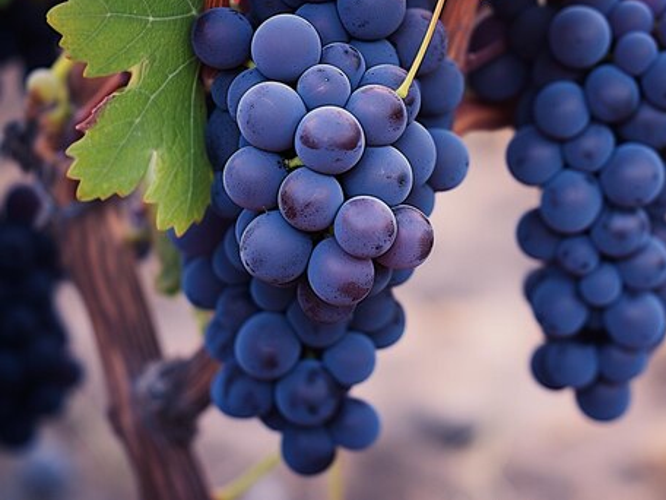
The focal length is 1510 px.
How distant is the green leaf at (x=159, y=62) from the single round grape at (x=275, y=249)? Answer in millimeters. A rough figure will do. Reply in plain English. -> The actual distance between the single round grape at (x=275, y=249) and the green leaf at (x=159, y=62) is close to 57 mm.
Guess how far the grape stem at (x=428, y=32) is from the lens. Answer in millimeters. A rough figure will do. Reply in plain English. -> Along the camera's viewing axis, the grape stem at (x=428, y=32) is 332 mm out.
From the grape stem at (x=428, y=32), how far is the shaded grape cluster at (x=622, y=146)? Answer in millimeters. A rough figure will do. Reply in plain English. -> Between the grape stem at (x=428, y=32) and the shaded grape cluster at (x=622, y=146), the distance is 86 mm.
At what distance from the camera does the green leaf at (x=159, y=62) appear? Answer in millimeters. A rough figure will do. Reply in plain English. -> The camera's distance to the green leaf at (x=159, y=62) comes out to 334 mm.
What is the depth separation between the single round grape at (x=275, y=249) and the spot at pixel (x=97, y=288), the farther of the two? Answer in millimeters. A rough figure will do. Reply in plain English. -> With the single round grape at (x=275, y=249) set to zero depth, the spot at pixel (x=97, y=288) sits at 161 mm.
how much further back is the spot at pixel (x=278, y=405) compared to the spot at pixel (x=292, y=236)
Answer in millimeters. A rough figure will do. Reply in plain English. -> The additional distance from the camera to the spot at pixel (x=278, y=405), beyond the spot at pixel (x=292, y=236), is 62 mm.
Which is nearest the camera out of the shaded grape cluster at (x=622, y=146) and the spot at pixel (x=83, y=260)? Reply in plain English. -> Of the shaded grape cluster at (x=622, y=146) and the spot at pixel (x=83, y=260), the one in front from the camera's view is the shaded grape cluster at (x=622, y=146).
